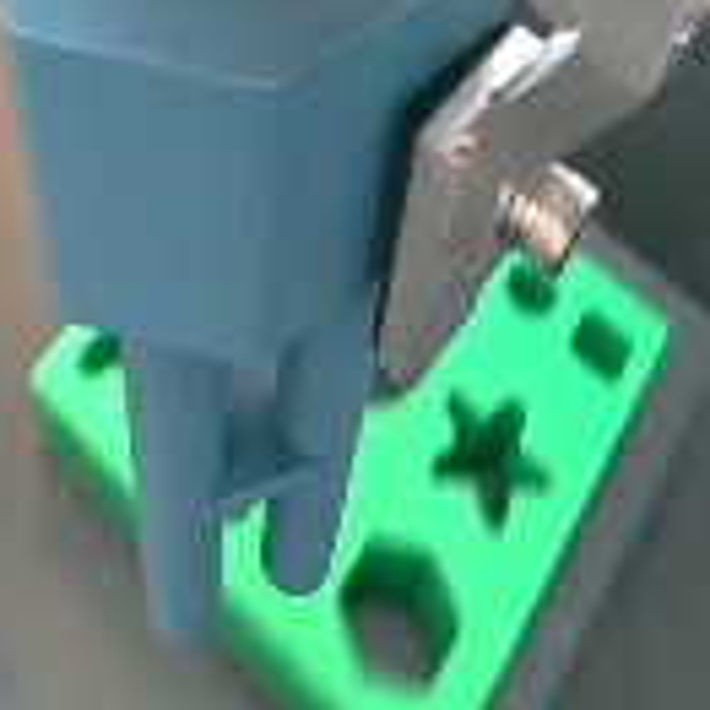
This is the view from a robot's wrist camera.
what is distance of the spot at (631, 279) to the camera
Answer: The camera is separated from the spot at (631, 279) by 532 millimetres.
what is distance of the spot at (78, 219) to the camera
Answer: The camera is separated from the spot at (78, 219) by 118 millimetres.
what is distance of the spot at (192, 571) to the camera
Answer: The camera is separated from the spot at (192, 571) by 192 millimetres.
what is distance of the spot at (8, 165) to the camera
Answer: The camera is separated from the spot at (8, 165) by 502 millimetres.
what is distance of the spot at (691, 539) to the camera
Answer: The camera is separated from the spot at (691, 539) by 440 millimetres.
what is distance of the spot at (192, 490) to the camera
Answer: The camera is separated from the spot at (192, 490) by 172 millimetres.
